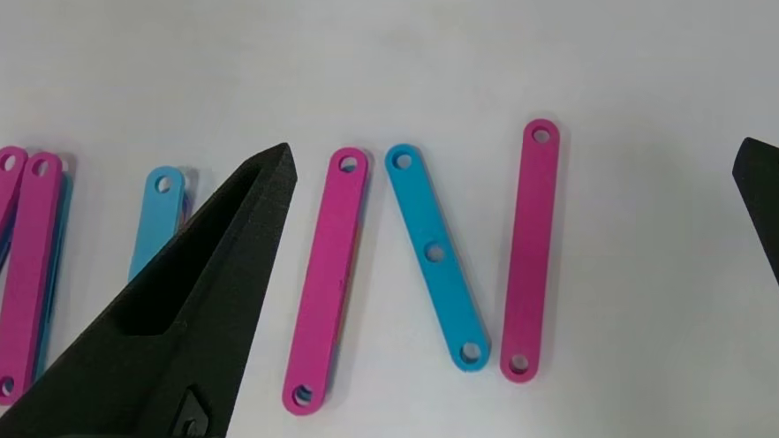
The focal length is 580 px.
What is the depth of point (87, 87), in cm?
33.1
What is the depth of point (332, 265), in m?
0.276
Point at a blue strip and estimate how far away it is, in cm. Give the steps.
Position in the image: (460, 322)
Opposite edges: (395, 147), (477, 369)
Apparent size = √((477 - 395)² + (369 - 147)²) = 237 px
True size ≈ 11.6 cm
Distance from the camera = focal length · true size / apparent size = 580 · 11.6 / 237 = 28.4 cm
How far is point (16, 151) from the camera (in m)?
0.311
